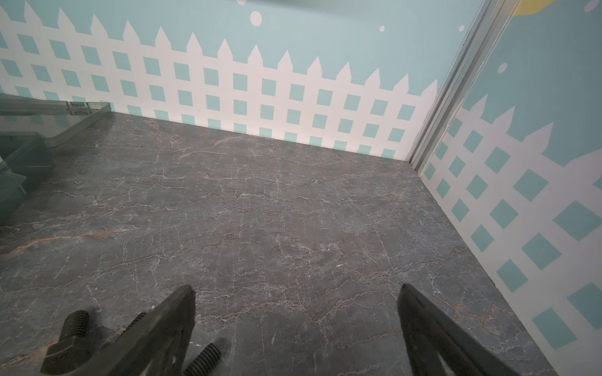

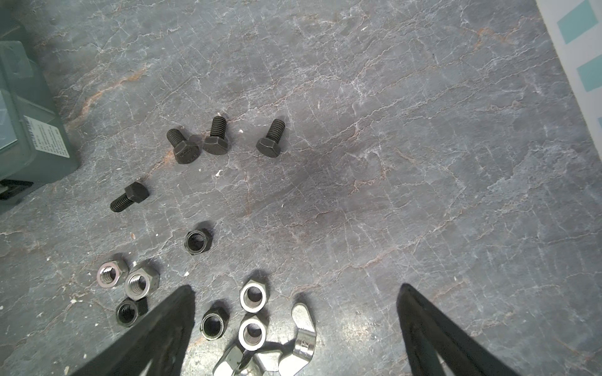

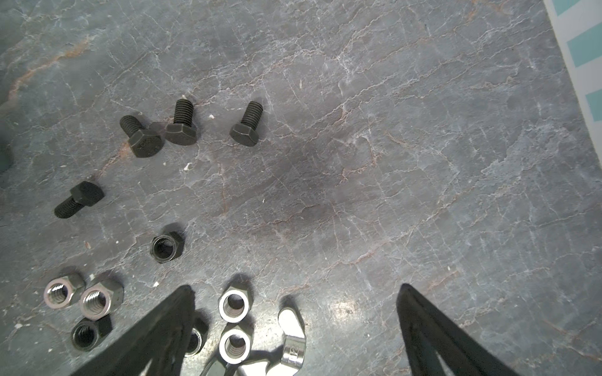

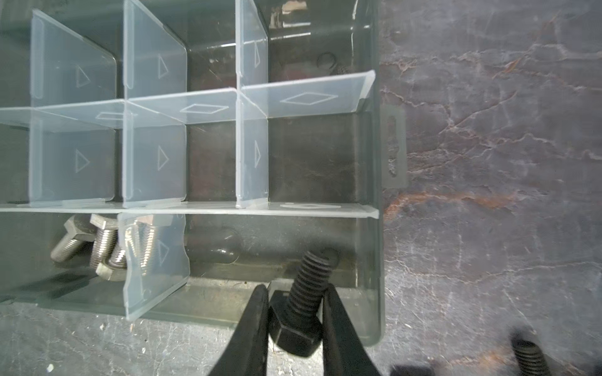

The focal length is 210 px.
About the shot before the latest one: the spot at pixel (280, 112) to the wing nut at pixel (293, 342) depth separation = 3.1 centimetres
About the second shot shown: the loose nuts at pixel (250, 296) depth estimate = 19.3 centimetres
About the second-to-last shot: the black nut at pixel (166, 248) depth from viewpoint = 17.5 centimetres
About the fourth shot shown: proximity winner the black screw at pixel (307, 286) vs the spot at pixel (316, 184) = The black screw at pixel (307, 286)
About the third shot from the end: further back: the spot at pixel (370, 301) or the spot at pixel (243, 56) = The spot at pixel (243, 56)
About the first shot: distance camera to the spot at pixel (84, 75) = 44.7 centimetres
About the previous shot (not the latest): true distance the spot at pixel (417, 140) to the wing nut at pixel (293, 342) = 19.2 centimetres
